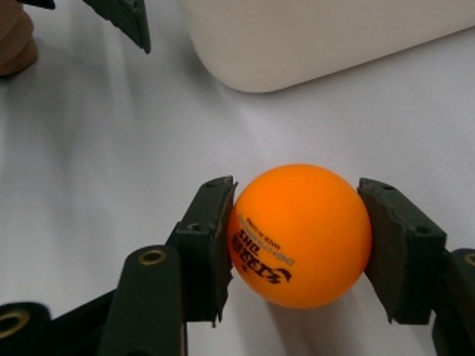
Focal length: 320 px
Q1. Exceeds 7 centimetres in width: the orange ball? Return a boolean.
A1. false

Q2. What's the distance from my viewpoint to the orange ball?
A2. 6.5 centimetres

